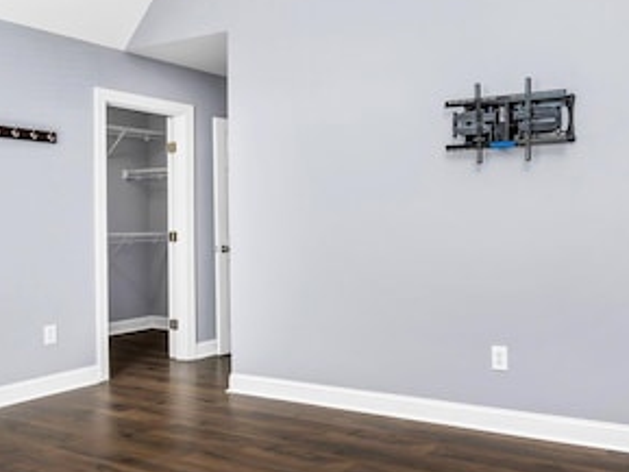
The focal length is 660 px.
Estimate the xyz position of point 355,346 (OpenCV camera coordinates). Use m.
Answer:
(0.25, 0.63, 3.82)

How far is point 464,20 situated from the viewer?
3341 mm

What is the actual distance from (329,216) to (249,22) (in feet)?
4.43

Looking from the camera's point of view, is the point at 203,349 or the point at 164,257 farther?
the point at 164,257

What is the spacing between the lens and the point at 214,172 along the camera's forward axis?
17.9 feet

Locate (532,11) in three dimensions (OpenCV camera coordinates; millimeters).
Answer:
(1072, -1100, 3125)

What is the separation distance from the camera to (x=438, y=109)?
11.4 feet

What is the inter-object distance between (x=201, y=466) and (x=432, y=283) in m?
1.43

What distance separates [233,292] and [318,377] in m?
0.79

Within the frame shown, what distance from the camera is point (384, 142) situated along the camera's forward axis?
367 cm

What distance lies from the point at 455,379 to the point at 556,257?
2.79ft

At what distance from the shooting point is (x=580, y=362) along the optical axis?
3056 millimetres

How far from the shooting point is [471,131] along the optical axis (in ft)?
10.8

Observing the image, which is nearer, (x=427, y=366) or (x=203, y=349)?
(x=427, y=366)

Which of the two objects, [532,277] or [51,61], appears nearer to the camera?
[532,277]

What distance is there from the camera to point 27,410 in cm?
419

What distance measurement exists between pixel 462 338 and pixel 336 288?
0.83 m

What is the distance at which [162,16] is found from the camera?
464cm

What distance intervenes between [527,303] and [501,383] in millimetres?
444

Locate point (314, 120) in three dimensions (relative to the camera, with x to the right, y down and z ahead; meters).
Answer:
(0.02, -0.69, 3.96)

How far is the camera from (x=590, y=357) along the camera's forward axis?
3.02 metres

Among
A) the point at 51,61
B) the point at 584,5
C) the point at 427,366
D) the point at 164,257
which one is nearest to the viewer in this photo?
the point at 584,5

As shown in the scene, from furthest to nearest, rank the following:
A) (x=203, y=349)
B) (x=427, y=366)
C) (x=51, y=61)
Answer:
(x=203, y=349) → (x=51, y=61) → (x=427, y=366)
